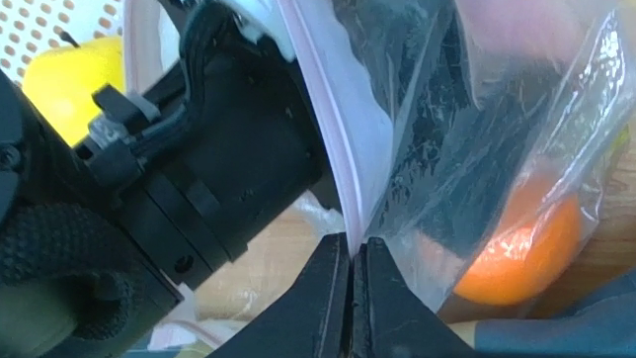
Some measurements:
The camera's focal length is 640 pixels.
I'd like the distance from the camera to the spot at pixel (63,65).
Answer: The depth is 13.8 inches.
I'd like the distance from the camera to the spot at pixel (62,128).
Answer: The depth is 13.6 inches.
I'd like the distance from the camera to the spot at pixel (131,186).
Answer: The depth is 6.8 inches.
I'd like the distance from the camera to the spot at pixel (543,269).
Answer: The depth is 11.9 inches.
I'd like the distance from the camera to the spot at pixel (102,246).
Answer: The depth is 5.6 inches.
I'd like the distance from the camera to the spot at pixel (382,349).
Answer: The depth is 3.2 inches.
